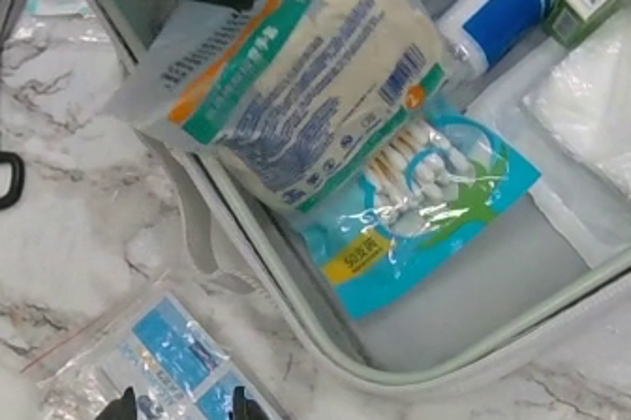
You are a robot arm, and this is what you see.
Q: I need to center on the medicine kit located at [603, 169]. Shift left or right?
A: right
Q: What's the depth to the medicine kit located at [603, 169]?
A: 28.7 cm
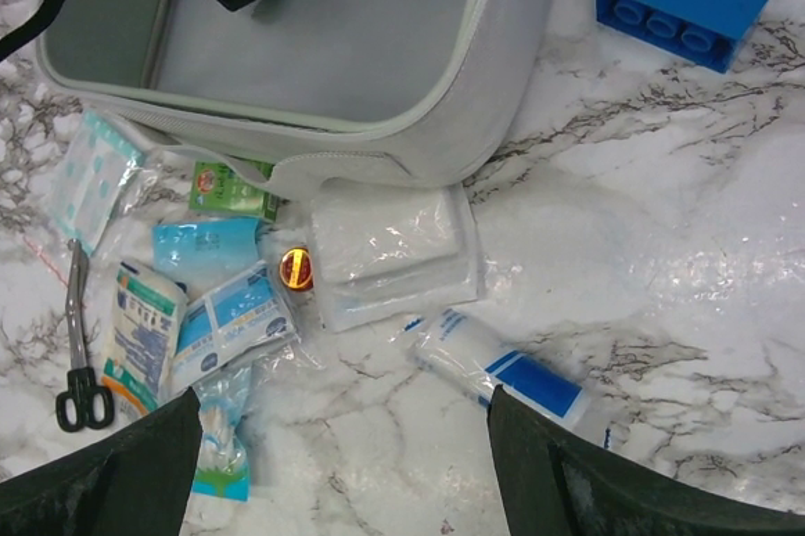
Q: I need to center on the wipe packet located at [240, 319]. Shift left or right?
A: left
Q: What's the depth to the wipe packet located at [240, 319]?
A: 32.6 cm
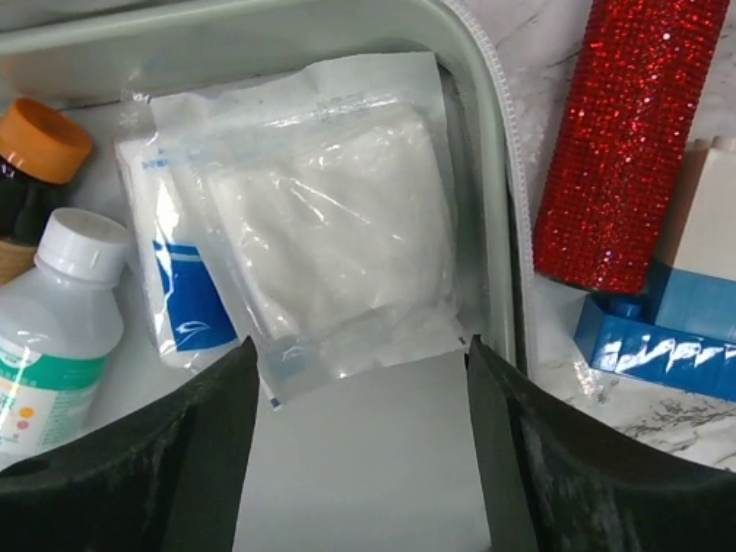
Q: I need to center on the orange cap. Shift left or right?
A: left
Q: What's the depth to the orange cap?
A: 19.8 cm
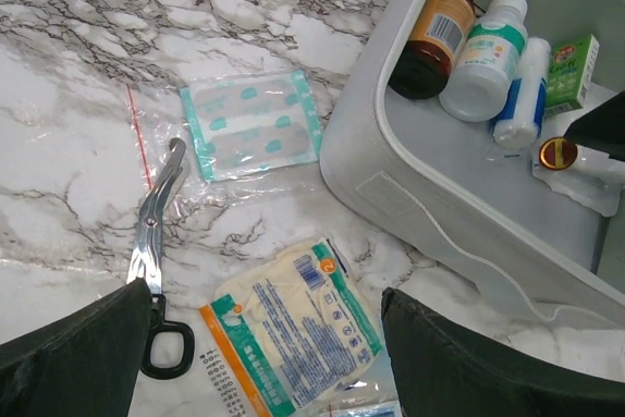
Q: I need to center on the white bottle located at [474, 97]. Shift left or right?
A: right
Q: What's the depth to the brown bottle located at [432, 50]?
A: 27.7 cm
